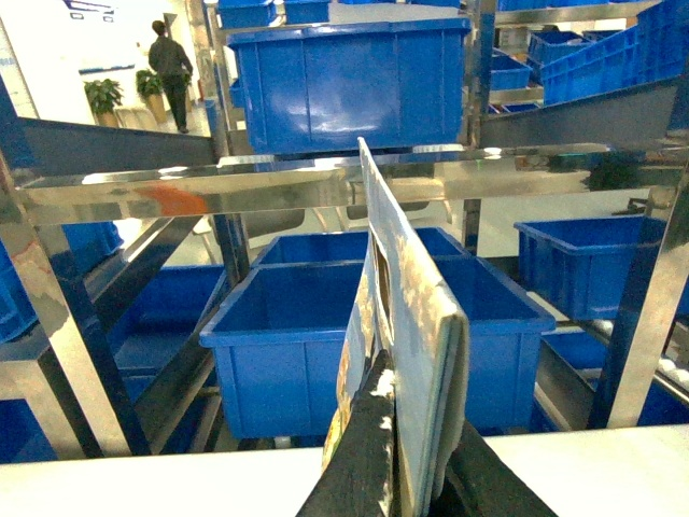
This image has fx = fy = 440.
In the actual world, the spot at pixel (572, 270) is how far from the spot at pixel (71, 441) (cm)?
Around 92.7 centimetres, point to point.
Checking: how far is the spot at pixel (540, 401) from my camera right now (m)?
Estimated at 0.733 metres.
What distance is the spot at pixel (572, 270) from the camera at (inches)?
Approximately 36.2 inches.
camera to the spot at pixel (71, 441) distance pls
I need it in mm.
The depth is 556 millimetres.
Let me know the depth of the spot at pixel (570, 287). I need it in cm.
Estimated at 93.9 centimetres.
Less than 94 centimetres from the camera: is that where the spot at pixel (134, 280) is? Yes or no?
Yes
